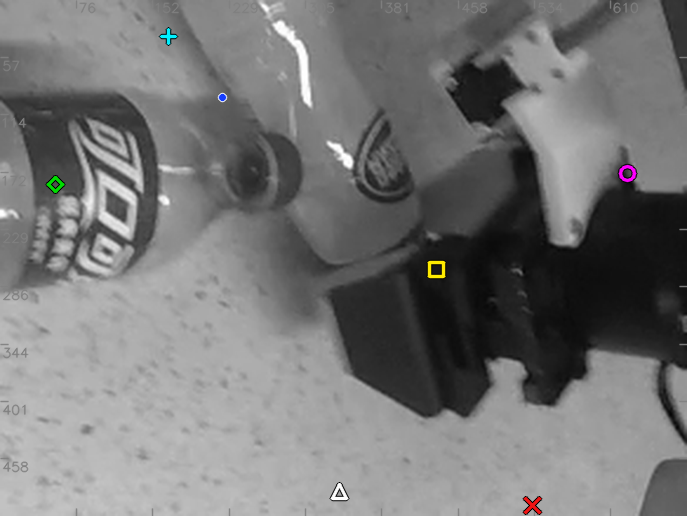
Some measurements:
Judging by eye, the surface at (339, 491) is 15.3 inches from the camera.
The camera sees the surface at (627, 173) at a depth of 13.7 inches.
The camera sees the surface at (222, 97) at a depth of 15.0 inches.
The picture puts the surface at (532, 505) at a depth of 18.9 inches.
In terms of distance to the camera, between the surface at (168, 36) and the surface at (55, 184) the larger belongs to the surface at (168, 36).
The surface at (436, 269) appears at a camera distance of 12.4 inches.
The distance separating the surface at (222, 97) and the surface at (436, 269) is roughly 4.9 inches.
